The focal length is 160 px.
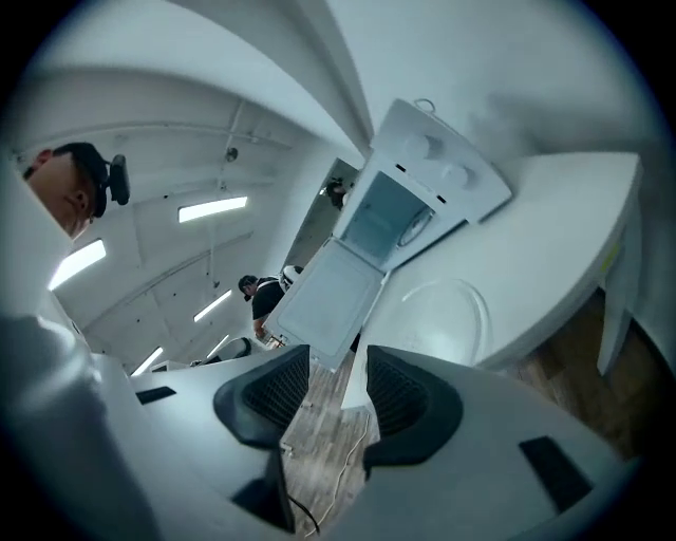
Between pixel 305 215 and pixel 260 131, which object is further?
pixel 305 215

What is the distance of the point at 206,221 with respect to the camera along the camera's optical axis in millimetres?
2446

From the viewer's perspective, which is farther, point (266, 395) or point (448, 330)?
point (448, 330)

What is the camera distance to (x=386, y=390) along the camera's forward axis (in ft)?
0.26

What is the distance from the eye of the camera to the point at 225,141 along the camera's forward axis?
162.7 cm

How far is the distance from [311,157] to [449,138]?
3663mm

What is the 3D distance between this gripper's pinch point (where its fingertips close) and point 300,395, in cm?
4.0

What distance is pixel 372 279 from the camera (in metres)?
0.54

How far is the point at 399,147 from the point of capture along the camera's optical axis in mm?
216

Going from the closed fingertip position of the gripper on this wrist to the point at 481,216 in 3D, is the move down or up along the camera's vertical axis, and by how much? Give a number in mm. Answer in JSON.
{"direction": "up", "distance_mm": 151}

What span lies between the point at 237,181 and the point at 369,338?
3.38 m

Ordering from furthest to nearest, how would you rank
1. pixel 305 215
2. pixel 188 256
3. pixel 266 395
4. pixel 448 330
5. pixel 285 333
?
1. pixel 305 215
2. pixel 188 256
3. pixel 285 333
4. pixel 448 330
5. pixel 266 395

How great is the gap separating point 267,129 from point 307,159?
112.1cm

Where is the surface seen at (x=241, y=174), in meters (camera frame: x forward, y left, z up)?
(2.408, 1.755, 1.742)

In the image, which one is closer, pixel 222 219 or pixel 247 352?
pixel 247 352

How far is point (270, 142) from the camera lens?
7.728 ft

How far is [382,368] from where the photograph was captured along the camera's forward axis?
8.2 cm

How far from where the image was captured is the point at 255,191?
3.15 m

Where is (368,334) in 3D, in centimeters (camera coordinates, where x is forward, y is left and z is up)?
(44.1, -9.1, -19.0)

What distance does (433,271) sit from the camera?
324 millimetres

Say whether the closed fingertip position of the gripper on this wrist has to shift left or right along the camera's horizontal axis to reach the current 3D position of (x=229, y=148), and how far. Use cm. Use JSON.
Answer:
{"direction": "left", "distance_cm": 149.0}

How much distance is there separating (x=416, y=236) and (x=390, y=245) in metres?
0.18

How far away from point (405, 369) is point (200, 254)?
13.322 ft

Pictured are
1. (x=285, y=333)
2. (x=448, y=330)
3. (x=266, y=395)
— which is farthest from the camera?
(x=285, y=333)

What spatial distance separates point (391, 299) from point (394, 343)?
164 mm

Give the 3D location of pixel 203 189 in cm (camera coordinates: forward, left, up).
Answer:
(189.5, 209.0, 125.2)

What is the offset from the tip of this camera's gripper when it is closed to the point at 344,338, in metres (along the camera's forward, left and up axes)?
(0.346, -0.031, -0.154)
